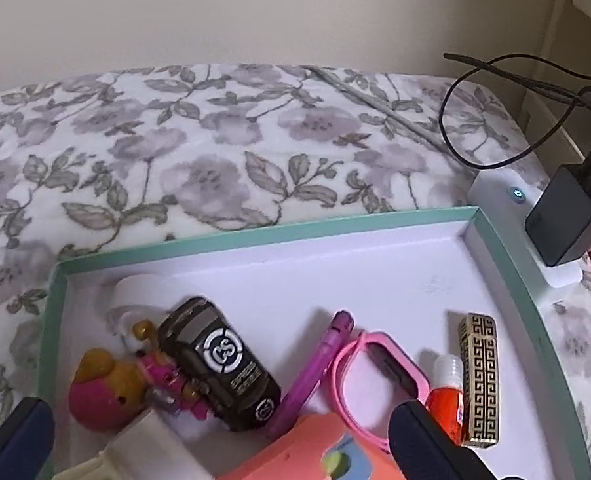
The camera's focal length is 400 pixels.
**Check if the pink duck located at [99, 392] is closer to camera than the tray located at [54, 359].
Options: No | Yes**
Yes

**Looking at this photo, what's the depth of the orange glue bottle located at [445, 400]?
Options: 12 centimetres | 19 centimetres**
19 centimetres

**Estimate the real-world distance between the purple pen located at [311, 369] and the gold-patterned lighter located at [478, 379].
Options: 1 centimetre | 5 centimetres | 10 centimetres | 2 centimetres**
10 centimetres

**The purple pen located at [311, 369] — depth?
Options: 6 centimetres | 11 centimetres | 20 centimetres**
20 centimetres

**Determine whether the white power strip located at [511, 199] is positioned farther from the camera than the gold-patterned lighter located at [478, 379].
Options: No | Yes**
Yes

**Check whether the distance from the camera to the white charger located at [165, 467] exceeds 6 centimetres.
Options: No | Yes**
Yes

**How far off is the point at [0, 397] from whoever took this picture?
Options: 27 centimetres | 19 centimetres**
19 centimetres

